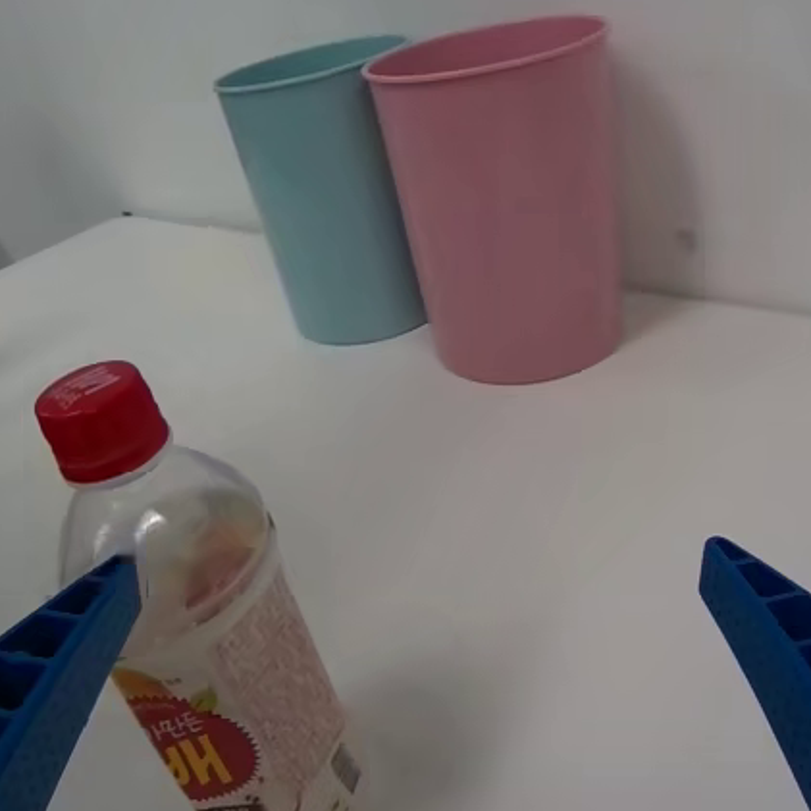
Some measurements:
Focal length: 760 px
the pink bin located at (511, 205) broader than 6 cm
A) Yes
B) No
A
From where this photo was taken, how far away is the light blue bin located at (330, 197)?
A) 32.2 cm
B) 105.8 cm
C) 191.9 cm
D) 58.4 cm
D
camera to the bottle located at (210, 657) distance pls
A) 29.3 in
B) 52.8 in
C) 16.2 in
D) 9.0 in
D
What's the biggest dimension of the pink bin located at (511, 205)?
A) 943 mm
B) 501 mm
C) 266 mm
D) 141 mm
C
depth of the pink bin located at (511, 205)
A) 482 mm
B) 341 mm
A
